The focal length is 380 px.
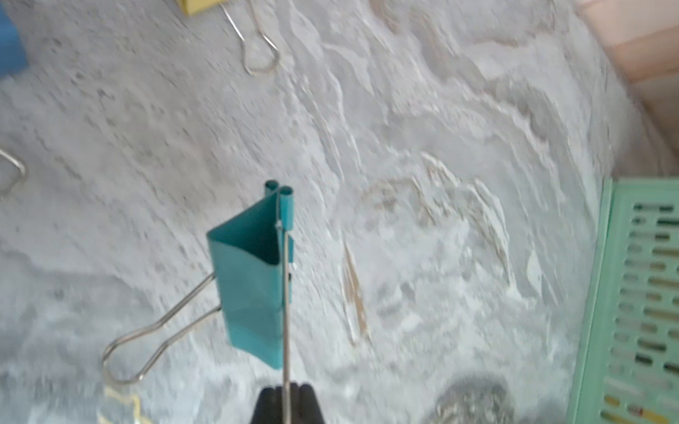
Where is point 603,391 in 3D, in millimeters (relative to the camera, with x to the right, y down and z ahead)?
(209, 134, 351)

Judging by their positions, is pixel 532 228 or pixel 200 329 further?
pixel 532 228

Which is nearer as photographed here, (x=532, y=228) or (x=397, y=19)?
(x=397, y=19)

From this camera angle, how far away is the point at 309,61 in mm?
176

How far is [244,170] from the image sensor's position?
0.159m

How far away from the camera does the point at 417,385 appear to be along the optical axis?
0.238 m

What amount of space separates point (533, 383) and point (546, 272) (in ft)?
0.261

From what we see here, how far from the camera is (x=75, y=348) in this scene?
12.3 centimetres

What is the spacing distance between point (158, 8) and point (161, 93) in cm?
3.0

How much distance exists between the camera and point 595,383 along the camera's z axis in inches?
14.02

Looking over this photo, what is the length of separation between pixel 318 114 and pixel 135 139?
0.085 metres

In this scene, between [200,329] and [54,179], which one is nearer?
[54,179]

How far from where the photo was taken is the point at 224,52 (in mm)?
149

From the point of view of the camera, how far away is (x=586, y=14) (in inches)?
15.58

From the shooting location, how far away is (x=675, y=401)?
0.323 m

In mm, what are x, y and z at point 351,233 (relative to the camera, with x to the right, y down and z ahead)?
(4, 10, 199)

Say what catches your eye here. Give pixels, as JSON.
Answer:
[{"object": "teal binder clip", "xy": [252, 290]}]

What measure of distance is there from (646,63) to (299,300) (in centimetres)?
46.6
